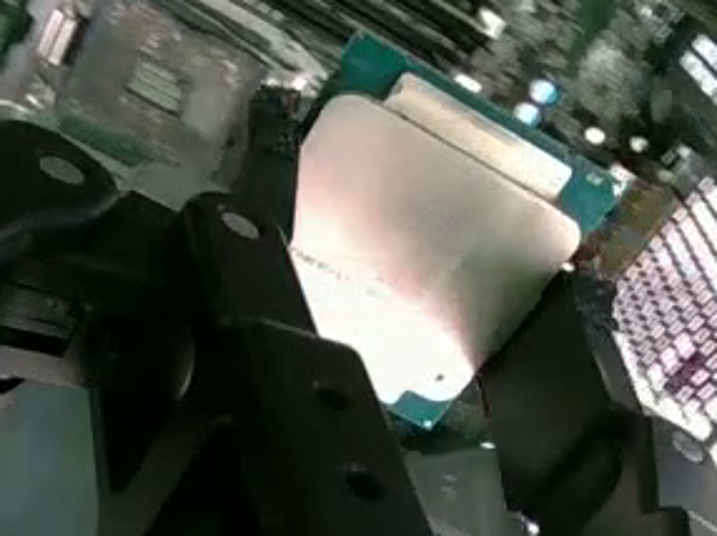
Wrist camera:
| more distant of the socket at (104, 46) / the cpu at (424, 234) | the socket |
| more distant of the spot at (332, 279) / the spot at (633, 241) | the spot at (633, 241) |
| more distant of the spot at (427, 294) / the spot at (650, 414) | the spot at (427, 294) |
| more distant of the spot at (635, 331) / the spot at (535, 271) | the spot at (635, 331) |
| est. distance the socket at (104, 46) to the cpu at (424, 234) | 22.3 cm |
